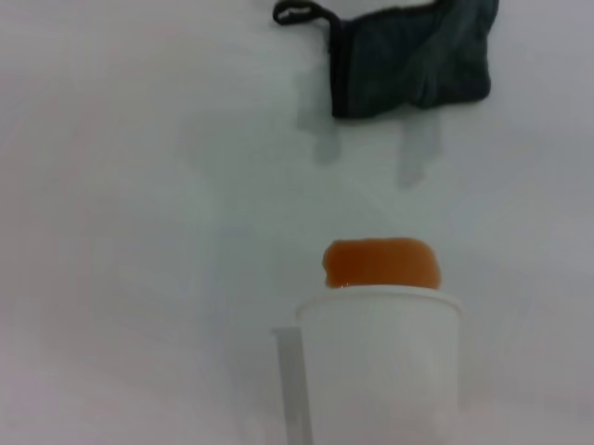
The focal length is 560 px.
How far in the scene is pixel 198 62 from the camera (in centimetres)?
38.0

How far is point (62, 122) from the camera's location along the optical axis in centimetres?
34.8

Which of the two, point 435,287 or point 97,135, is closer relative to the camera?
point 435,287

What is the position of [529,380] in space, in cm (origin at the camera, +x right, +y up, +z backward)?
(11.5, -7.5, -27.5)

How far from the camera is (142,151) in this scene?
1.113 feet

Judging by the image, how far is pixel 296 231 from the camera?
31.4 cm

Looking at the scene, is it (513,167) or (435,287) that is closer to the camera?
(435,287)

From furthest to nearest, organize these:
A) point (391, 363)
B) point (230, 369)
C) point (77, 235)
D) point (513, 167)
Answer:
point (513, 167) → point (77, 235) → point (230, 369) → point (391, 363)

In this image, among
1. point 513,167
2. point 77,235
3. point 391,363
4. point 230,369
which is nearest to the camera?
point 391,363

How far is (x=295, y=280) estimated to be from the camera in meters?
0.298

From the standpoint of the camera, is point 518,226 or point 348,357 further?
point 518,226

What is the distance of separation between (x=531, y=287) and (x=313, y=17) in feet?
0.760

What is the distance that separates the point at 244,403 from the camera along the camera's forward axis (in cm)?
26.5

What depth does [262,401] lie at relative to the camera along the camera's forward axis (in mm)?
266

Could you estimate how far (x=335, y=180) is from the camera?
333mm

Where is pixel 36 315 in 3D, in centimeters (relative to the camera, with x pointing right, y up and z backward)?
(-12.7, -4.5, -28.4)

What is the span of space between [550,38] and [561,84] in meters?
0.045

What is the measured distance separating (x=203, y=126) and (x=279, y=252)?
101 mm

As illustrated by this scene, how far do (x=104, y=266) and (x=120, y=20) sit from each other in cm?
19.3

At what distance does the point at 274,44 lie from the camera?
391 mm

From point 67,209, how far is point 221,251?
90mm

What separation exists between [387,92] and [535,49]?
0.415 feet

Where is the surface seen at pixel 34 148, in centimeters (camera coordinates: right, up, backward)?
(-15.1, 4.5, -33.8)
